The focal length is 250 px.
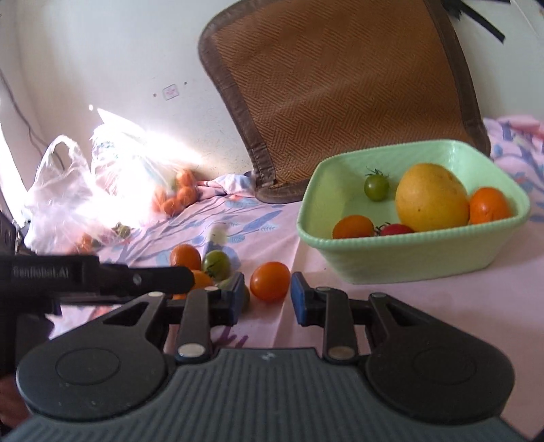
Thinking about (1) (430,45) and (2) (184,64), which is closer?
(1) (430,45)

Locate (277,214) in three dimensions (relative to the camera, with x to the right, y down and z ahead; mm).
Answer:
(14, -5, 313)

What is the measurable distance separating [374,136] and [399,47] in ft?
0.47

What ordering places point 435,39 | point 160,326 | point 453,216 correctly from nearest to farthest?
1. point 160,326
2. point 453,216
3. point 435,39

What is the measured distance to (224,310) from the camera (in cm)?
9.3

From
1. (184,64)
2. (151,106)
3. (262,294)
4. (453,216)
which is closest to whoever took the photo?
(453,216)

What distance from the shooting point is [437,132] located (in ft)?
0.97

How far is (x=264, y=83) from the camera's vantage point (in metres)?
0.35

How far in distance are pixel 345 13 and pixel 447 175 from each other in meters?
0.27

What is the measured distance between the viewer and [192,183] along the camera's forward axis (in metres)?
0.48

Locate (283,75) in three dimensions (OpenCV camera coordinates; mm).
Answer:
(25, -213, 335)

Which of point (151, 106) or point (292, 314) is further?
point (151, 106)

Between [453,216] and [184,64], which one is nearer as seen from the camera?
[453,216]

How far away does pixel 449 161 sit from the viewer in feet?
0.72

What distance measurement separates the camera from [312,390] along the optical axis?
0.04 meters

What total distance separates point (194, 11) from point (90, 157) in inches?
16.41

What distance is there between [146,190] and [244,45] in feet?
1.01

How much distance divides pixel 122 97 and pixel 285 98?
35.6 centimetres

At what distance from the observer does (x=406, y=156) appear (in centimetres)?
24.5

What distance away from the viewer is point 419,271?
0.467 feet

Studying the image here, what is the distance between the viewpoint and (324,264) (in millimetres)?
205

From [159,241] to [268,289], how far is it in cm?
24.0

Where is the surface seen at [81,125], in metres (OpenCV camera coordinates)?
(-0.486, -0.245, 0.503)
